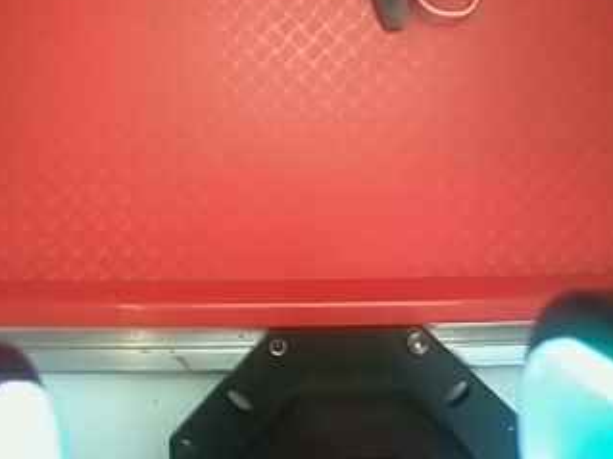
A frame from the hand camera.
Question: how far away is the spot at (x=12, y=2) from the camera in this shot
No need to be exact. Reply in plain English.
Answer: 27 cm.

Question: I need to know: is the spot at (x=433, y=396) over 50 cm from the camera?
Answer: No

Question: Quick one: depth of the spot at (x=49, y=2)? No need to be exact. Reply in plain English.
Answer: Roughly 27 cm.

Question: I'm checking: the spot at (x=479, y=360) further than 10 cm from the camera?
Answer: Yes

